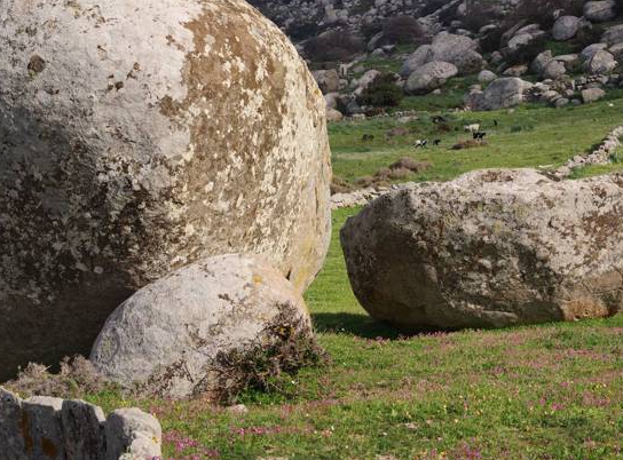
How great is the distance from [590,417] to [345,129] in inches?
1618

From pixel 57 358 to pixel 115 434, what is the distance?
4413 millimetres

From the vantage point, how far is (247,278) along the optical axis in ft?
40.2

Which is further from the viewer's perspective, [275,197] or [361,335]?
[361,335]

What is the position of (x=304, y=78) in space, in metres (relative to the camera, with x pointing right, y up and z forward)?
(-0.11, 2.15, 14.00)

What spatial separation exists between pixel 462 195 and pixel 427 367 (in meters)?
3.61

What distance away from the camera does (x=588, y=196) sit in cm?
1581

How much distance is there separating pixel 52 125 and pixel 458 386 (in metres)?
5.69

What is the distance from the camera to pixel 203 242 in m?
12.4

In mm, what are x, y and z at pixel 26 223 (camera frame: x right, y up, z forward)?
(-3418, 76, 11848)

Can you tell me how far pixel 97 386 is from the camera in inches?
440

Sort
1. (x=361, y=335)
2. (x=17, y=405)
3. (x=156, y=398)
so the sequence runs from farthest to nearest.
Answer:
(x=361, y=335) > (x=156, y=398) > (x=17, y=405)

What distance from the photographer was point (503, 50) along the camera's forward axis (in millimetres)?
70942

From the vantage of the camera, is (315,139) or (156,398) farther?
(315,139)

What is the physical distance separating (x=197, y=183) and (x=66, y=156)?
1591 millimetres

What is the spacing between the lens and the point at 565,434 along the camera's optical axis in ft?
31.3

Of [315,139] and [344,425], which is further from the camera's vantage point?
[315,139]

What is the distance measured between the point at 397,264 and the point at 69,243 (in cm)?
593

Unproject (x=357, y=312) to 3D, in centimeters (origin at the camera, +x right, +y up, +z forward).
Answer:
(89, -159, 1900)

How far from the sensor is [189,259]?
12.4 metres

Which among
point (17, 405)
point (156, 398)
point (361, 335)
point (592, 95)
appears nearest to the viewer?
point (17, 405)

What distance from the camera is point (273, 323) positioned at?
479 inches

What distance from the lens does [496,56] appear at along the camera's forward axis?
7056cm
